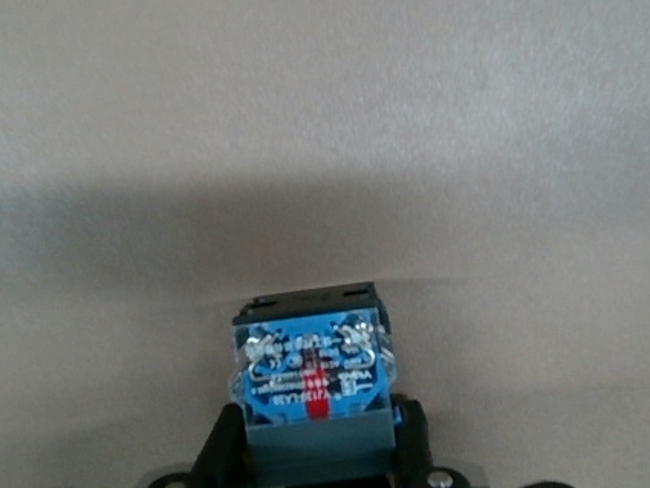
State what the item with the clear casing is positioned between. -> It is between the two black fingers of the gripper.
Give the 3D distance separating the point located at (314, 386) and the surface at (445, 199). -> approx 5.9 cm
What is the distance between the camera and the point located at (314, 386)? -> Roughly 13.9 cm.
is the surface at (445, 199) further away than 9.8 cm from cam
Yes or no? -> Yes.
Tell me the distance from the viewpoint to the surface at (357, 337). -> It's about 14.0 cm away.
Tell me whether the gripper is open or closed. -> The gripper is closed on the object it is holding.
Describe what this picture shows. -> A black gripper at the bottom edge holds a small relay-like component with a clear casing, blue and red parts inside and a dark base, above a plain greyish-beige surface.
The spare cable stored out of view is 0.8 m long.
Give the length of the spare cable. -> The spare cable is 0.8 m long.
